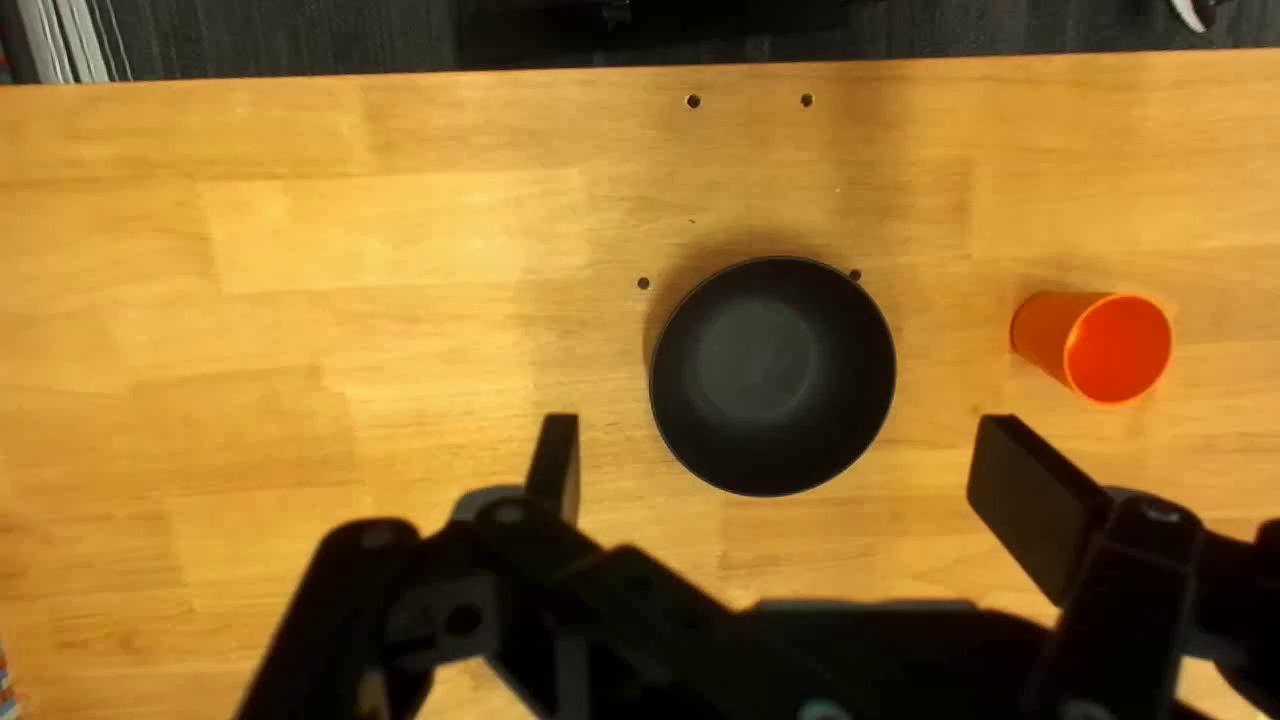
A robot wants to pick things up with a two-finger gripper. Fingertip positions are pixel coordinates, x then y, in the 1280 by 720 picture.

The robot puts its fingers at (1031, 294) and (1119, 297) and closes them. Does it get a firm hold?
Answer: No

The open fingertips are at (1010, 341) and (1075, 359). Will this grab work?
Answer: Yes

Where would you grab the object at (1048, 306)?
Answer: [[1030, 384], [1092, 272]]

